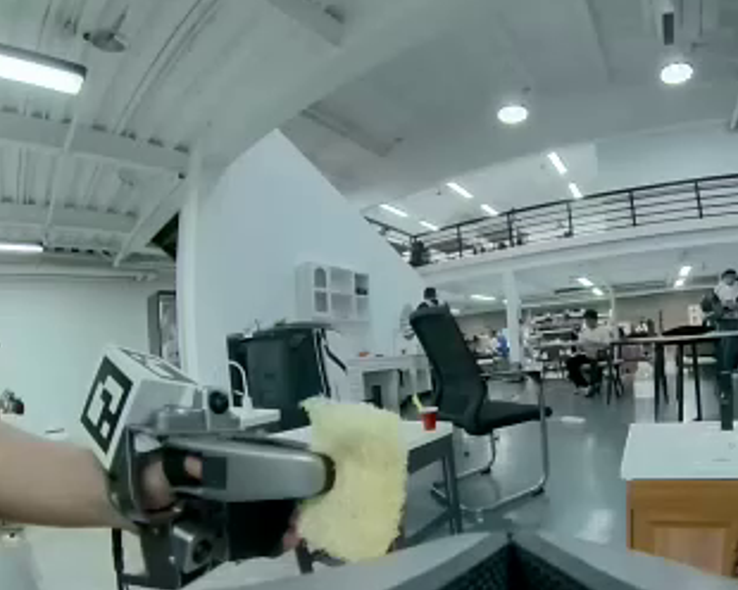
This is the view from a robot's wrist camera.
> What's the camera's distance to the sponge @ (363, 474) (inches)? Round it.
7 inches.
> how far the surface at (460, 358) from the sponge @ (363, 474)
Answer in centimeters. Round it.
145 centimeters.
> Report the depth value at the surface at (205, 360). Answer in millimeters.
2746 millimeters.
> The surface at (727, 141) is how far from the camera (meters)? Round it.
4.24 meters.
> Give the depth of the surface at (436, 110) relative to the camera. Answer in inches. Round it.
274 inches.
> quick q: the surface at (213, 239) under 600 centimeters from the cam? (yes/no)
Yes.
